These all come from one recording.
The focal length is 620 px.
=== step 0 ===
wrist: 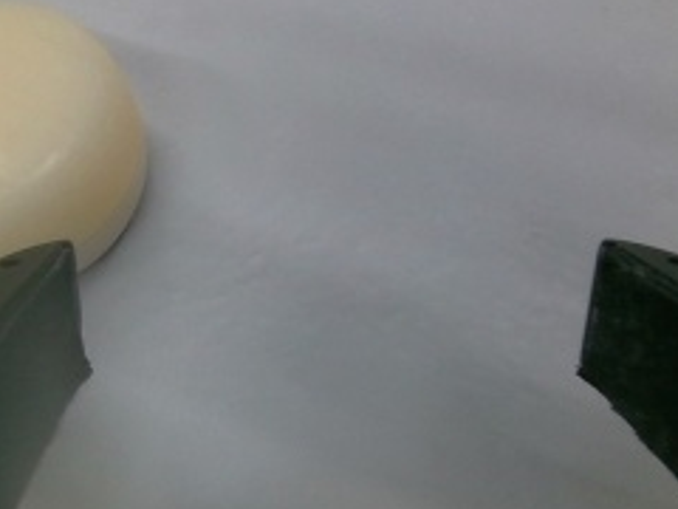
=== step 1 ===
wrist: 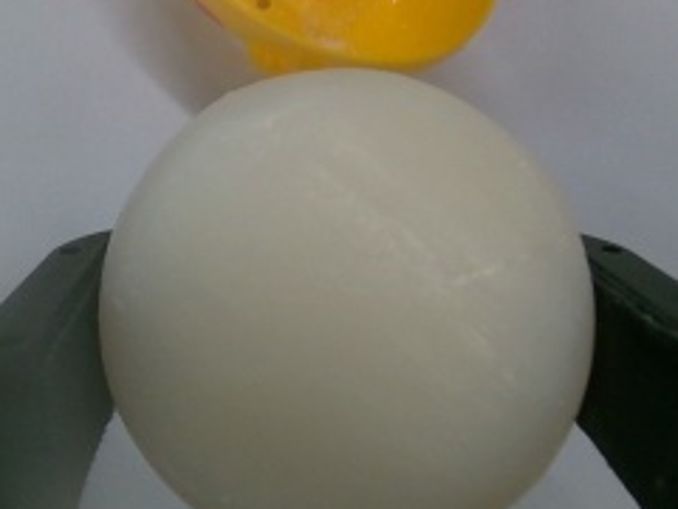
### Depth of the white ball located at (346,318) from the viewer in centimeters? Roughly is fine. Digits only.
7

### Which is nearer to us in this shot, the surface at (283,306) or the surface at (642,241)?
surface at (283,306)

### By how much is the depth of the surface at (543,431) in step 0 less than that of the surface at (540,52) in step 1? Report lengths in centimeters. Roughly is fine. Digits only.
5

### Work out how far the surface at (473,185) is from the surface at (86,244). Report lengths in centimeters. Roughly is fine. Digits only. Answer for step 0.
9

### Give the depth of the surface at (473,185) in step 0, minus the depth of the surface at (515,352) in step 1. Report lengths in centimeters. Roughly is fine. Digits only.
9

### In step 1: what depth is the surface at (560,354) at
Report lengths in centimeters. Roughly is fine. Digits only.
7

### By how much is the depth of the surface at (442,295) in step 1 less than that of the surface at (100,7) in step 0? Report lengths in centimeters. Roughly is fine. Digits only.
11

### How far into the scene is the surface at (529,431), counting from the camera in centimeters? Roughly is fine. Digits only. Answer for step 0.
13

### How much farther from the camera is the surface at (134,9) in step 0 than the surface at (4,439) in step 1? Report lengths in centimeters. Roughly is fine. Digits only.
12

